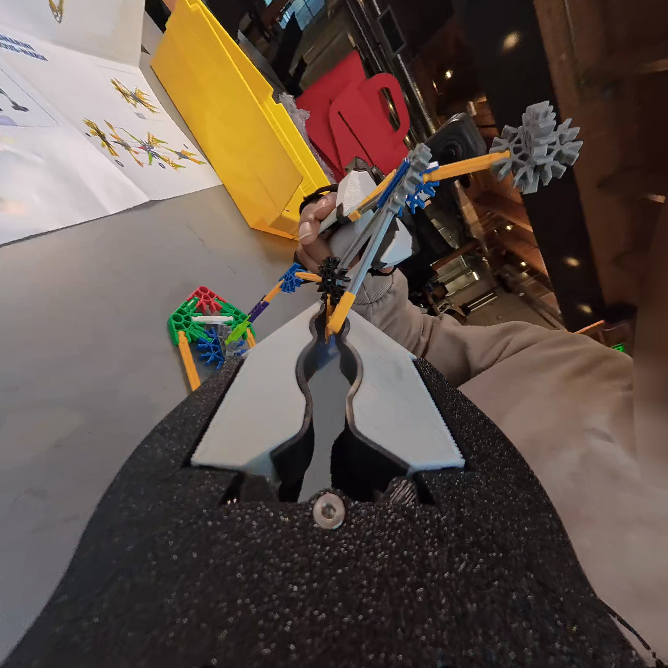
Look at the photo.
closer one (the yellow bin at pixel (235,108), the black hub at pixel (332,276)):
black hub
